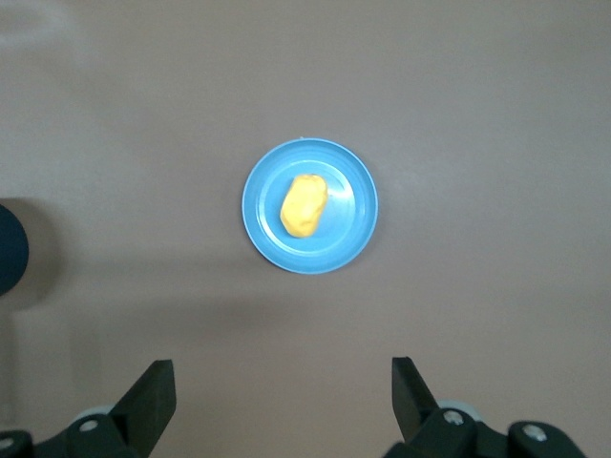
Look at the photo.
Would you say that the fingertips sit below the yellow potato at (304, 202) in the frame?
Yes.
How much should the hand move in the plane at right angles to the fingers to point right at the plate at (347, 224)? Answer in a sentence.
It needs 7.3 centimeters to the right and 2.3 centimeters up.
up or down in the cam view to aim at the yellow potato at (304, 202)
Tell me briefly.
Up from the camera's view.
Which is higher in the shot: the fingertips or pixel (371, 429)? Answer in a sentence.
The fingertips are higher in the shot.
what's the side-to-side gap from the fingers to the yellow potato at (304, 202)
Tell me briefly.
From here, 0.9 centimeters to the right.
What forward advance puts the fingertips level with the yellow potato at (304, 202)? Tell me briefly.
Still 35.0 centimeters.
